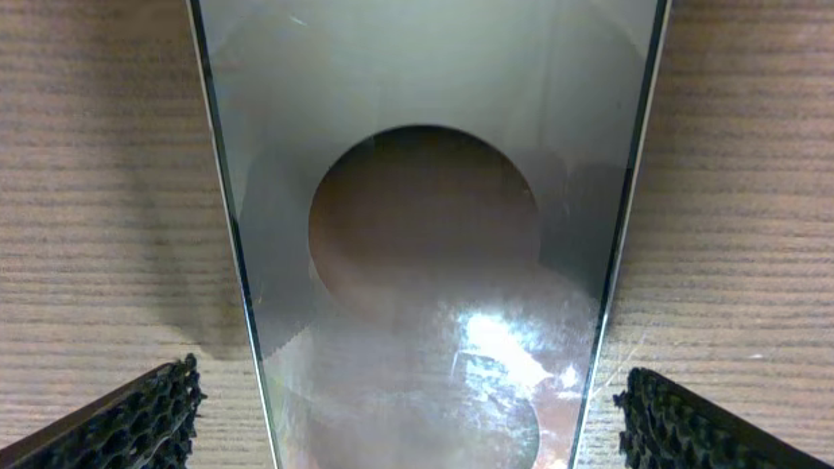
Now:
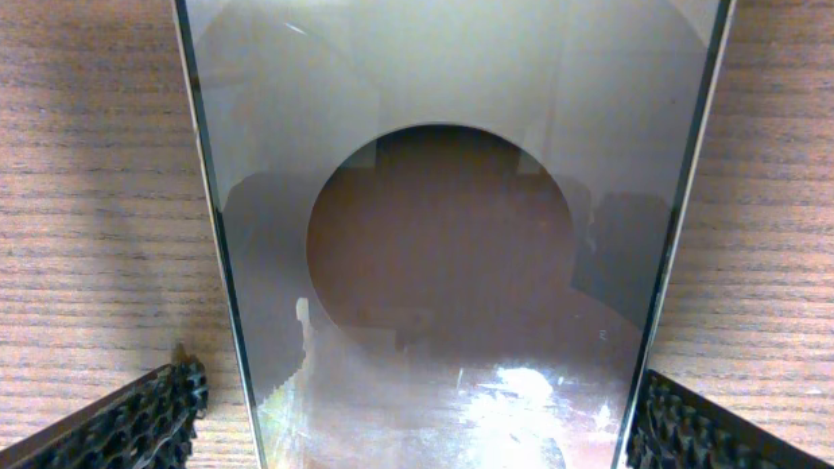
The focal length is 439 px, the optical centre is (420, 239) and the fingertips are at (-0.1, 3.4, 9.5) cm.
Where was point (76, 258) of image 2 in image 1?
[103, 244]
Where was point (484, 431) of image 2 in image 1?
[465, 393]
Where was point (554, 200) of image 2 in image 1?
[522, 192]
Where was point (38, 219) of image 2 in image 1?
[69, 209]
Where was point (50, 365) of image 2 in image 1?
[80, 340]
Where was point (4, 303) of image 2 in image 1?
[38, 285]
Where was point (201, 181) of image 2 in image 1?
[215, 174]
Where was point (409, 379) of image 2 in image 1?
[399, 348]
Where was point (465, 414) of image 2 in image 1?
[448, 378]
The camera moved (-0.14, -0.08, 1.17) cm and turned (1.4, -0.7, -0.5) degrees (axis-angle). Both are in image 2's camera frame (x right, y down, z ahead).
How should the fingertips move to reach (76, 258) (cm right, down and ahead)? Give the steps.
Match in image 1: (103, 244)
Lens distortion: small
Without the rotation = (103, 244) rotated by (-1.4, 0.7, 0.5) degrees = (111, 252)
Parallax in x = 111 − 76 = 35 px
Pixels from centre = 111 − 420 = -309 px
Depth = (focal length × move right − pixels from centre × move ahead) ÷ parallax = (439 × (-0.14) − (-309) × 1.17) ÷ 35 = (-61.46 − (-361.53)) ÷ 35 = 300.07 ÷ 35 = 8.6 cm
Right of the camera = (x − centre x) × depth ÷ focal length = (76 − 420) × 8.6 ÷ 439 = -6.7 cm
Down from the camera = (y − centre y) × depth ÷ focal length = (258 − 239) × 8.6 ÷ 439 = 0.4 cm
From the fingertips = (right, down, depth) − fingertips = (-6.7, 0.4, 8.6) − (-0.1, 3.4, 9.5) = (-6.6, -3.0, -0.9) cm
If I closed now, would that point be between the fingertips? no
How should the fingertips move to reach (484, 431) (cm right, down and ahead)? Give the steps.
Match in image 1: (465, 393)
Lens distortion: small
Without the rotation = (465, 393) rotated by (-1.4, 0.7, 0.5) degrees = (469, 406)
Parallax in y = 406 − 431 = -25 px
Pixels from centre = 406 − 239 = 167 px
Depth = (focal length × move down − pixels from centre × move ahead) ÷ parallax = (439 × (-0.08) − 167 × 1.17) ÷ (-25) = (-35.12 − 195.39) ÷ (-25) = -230.51 ÷ (-25) = 9.2 cm
Right of the camera = (x − centre x) × depth ÷ focal length = (484 − 420) × 9.2 ÷ 439 = 1.3 cm
Down from the camera = (y − centre y) × depth ÷ focal length = (431 − 239) × 9.2 ÷ 439 = 4.0 cm
From the fingertips = (right, down, depth) − fingertips = (1.3, 4.0, 9.2) − (-0.1, 3.4, 9.5) = (1.4, 0.6, -0.3) cm
If I closed now, would that point be between the fingertips? yes
